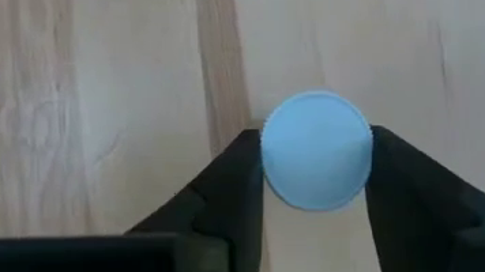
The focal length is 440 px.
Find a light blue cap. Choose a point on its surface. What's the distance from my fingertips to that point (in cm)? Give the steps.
Where the fingertips would meet: at (307, 151), depth ~ 11.0 cm
Light blue cap: at (315, 136), depth ~ 9.9 cm
Forward = object depth - fingertip depth = 9.9 - 11.0 = -1.1 cm
Right of the fingertips ~ 0.1 cm
Down from the fingertips ~ -0.5 cm
Straight-line distance = sqrt(forward**2 + right**2 + down**2) = sqrt((-1.1)**2 + 0.1**2 + (-0.5)**2) = 1.2 cm
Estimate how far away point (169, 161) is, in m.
0.151
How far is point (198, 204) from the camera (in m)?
0.068
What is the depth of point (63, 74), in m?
0.151
